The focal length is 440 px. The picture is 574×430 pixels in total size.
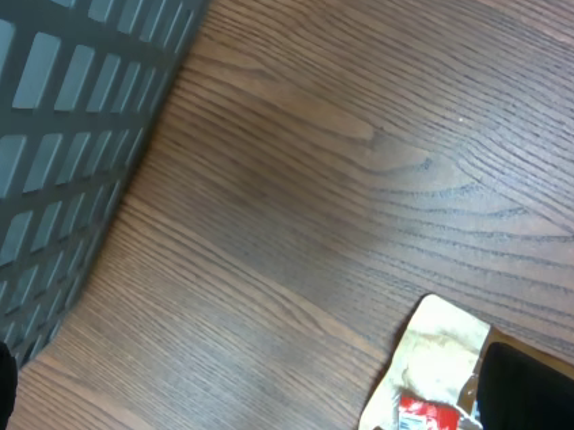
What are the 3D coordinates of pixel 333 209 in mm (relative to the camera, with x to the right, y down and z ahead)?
(29, -4, 297)

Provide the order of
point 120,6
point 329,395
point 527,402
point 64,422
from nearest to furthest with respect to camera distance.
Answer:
1. point 527,402
2. point 120,6
3. point 329,395
4. point 64,422

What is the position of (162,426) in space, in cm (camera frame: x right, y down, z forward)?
(-10.1, 17.0, 34.5)

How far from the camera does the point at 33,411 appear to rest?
364mm

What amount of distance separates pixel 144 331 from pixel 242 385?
85 mm

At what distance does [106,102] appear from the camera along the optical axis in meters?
0.198

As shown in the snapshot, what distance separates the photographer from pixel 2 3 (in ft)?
0.359

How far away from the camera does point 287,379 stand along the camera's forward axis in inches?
12.66

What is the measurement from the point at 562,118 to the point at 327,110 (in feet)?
0.440

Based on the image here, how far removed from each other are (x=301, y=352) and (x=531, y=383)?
0.247 meters

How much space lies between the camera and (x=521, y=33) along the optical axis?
0.871ft

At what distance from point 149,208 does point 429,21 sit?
0.723 feet

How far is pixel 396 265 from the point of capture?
0.975 feet

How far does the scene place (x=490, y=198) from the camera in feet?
0.927

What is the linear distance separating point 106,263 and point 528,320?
0.293 metres

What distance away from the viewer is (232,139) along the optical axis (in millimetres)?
299

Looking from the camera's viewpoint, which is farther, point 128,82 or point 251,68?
point 251,68

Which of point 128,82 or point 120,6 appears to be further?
point 128,82

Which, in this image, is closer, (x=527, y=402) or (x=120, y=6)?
(x=527, y=402)

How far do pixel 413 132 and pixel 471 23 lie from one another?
2.72 inches

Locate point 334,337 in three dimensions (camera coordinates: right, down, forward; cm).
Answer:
(3.2, 8.5, 31.1)

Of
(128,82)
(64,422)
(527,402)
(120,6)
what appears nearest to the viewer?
(527,402)

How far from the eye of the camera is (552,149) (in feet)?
0.897
